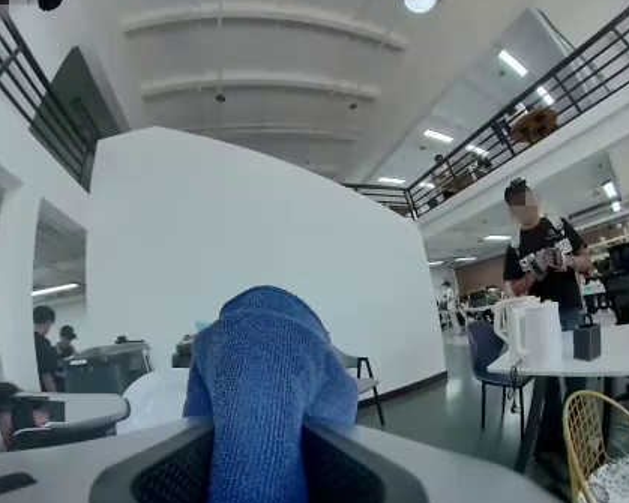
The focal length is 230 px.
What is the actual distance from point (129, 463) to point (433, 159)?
29.574ft

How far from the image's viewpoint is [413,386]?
7.786 ft

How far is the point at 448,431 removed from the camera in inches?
55.43

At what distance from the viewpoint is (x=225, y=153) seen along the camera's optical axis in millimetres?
2455

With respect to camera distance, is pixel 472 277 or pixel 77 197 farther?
pixel 472 277

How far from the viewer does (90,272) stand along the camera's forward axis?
1.546m

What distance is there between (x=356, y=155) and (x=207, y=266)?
659.4cm

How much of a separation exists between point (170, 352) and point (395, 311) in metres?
2.436

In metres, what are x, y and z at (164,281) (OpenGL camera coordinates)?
(-1.378, -0.232, -1.787)

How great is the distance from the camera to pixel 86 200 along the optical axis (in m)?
1.729

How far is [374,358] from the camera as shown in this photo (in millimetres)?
2298

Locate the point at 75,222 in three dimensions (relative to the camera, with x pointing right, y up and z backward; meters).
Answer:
(-2.278, 0.434, -1.505)

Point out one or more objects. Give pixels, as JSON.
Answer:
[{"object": "cloth", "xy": [258, 490]}]

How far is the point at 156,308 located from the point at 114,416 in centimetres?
203.2

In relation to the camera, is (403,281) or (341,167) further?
(341,167)

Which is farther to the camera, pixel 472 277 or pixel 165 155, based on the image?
pixel 472 277

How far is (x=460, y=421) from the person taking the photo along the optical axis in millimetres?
1531

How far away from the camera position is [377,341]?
236.9cm
